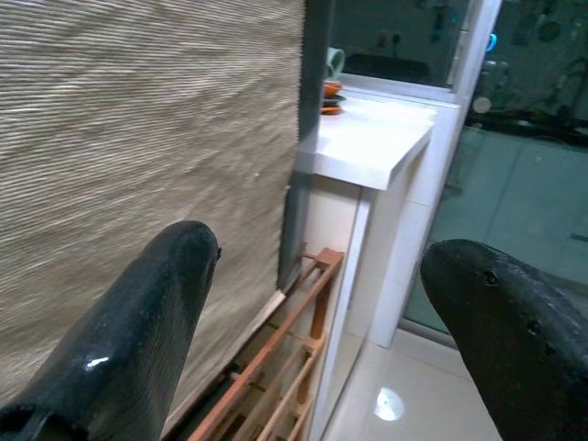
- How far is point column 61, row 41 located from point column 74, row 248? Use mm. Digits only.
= 88
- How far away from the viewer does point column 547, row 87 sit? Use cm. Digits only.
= 88
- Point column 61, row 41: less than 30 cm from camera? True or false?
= True
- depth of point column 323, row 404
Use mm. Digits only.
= 780
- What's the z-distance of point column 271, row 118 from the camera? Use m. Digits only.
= 0.30
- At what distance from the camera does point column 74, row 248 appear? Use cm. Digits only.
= 17
